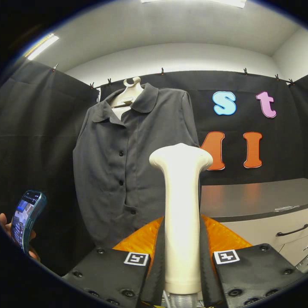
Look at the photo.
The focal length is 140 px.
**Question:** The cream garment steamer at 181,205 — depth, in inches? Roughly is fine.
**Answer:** 4 in

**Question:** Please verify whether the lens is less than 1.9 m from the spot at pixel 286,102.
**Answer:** yes

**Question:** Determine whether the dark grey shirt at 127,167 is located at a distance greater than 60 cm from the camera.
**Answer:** no

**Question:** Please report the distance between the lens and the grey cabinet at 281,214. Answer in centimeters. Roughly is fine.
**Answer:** 21 cm

